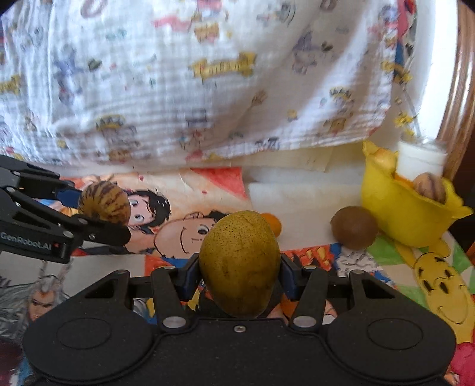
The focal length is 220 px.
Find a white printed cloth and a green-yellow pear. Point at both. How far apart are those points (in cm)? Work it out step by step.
White printed cloth: at (193, 83), depth ≈ 20.7 cm
Green-yellow pear: at (239, 261), depth ≈ 10.7 cm
Offset across the image ≈ 16.4 cm
Depth offset = 20.7 - 10.7 = 10.0 cm
Distance = √(offset across the image² + depth offset²) = √(16.4² + 10.0²) = 19.2 cm
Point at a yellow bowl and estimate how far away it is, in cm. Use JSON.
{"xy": [398, 214], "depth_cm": 24.1}
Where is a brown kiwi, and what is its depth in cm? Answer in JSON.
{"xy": [354, 227], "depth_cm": 24.0}
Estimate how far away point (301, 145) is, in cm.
30.1
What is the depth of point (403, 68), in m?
0.268
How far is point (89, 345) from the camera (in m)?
0.038
